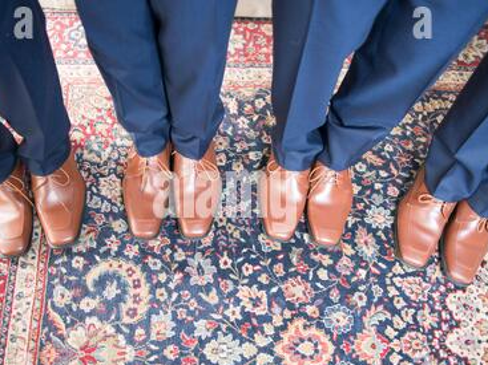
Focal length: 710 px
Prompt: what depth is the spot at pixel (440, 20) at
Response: 1.119 meters

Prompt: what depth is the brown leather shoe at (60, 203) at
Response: 1.421 meters

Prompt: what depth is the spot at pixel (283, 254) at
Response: 1.464 meters

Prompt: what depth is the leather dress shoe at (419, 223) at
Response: 1.449 meters

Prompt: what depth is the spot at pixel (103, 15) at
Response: 1.108 meters

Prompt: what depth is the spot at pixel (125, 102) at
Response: 1.264 meters

